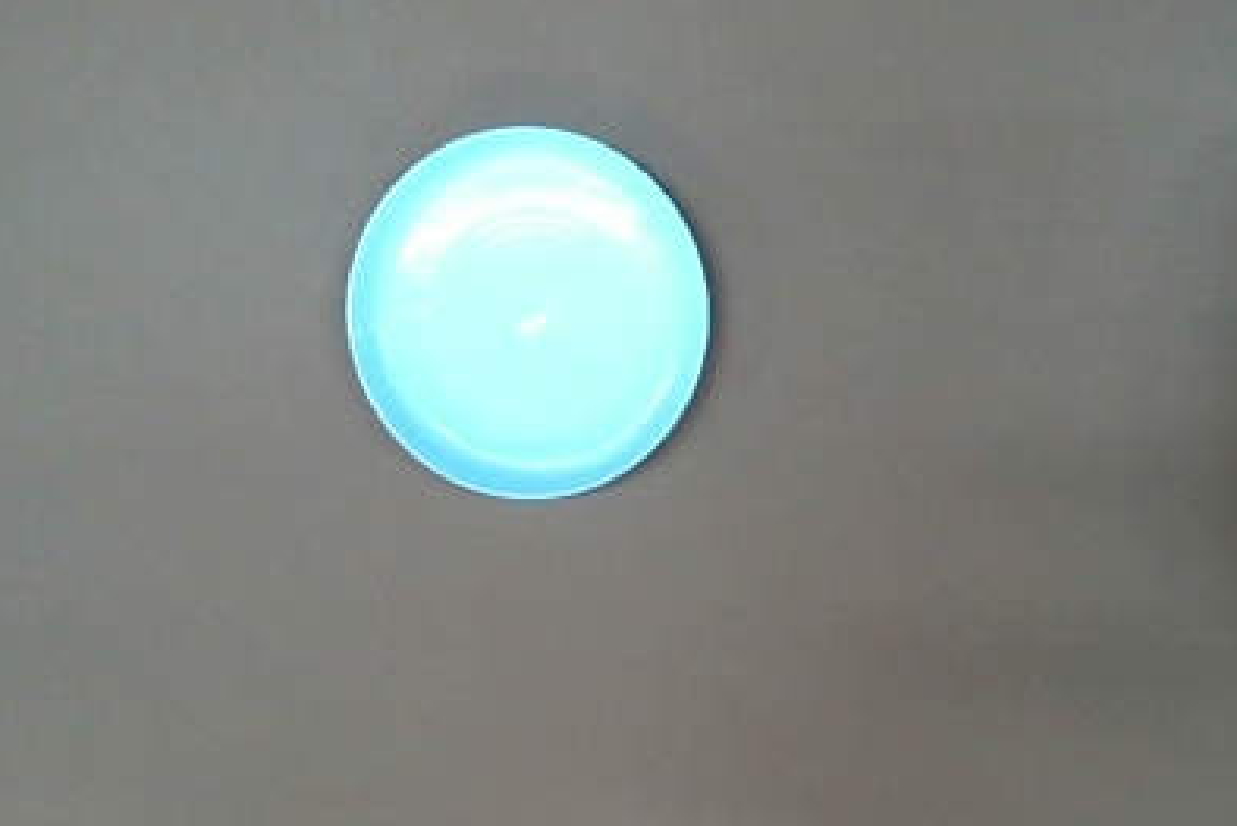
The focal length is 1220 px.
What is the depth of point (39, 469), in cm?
67.7
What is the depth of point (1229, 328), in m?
0.598
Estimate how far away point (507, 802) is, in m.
0.686
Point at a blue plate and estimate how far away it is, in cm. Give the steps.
Position in the image: (525, 290)
Endpoints: (529, 127), (529, 497)
Span in pixels = 497 - 127 = 370 px
Physical span ≈ 18.6 cm
Depth = focal length · physical span / span in pixels = 1220 · 18.6 / 370 = 61.3 cm
